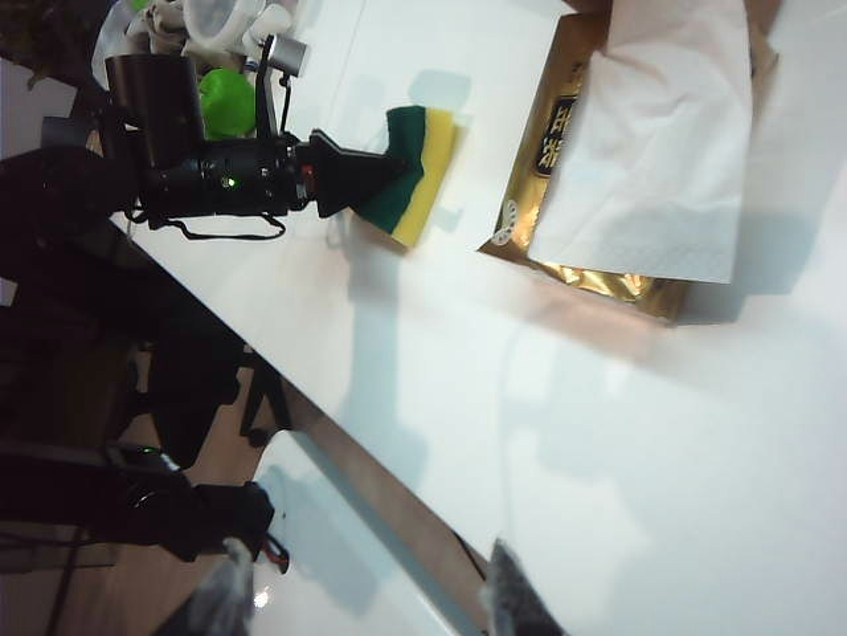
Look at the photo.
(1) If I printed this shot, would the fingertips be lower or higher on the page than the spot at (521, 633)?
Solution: Higher.
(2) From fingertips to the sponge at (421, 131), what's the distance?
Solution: 40.4 cm.
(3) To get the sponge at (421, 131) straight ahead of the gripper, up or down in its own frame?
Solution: Down.
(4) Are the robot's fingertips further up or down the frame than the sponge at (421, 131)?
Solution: Down.
